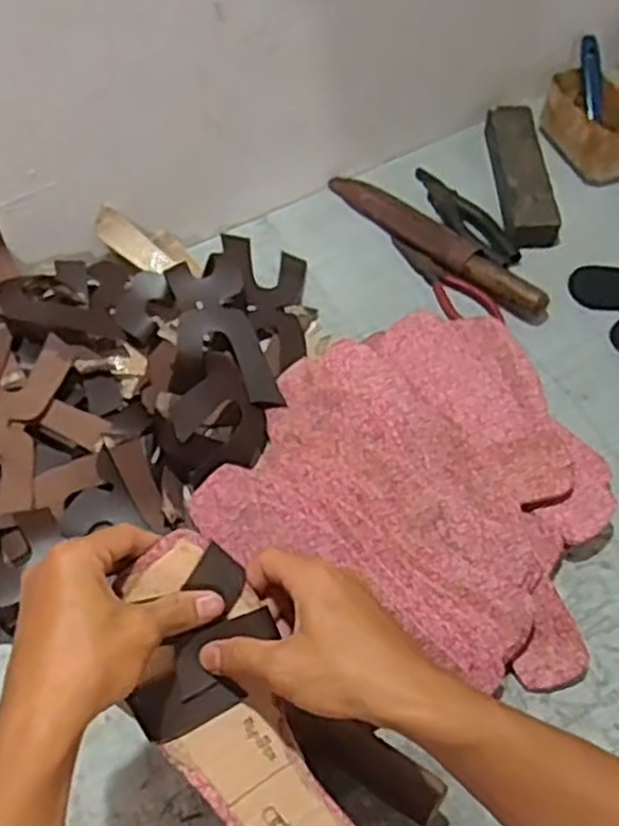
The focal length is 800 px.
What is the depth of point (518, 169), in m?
0.88
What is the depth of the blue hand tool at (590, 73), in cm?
91.9
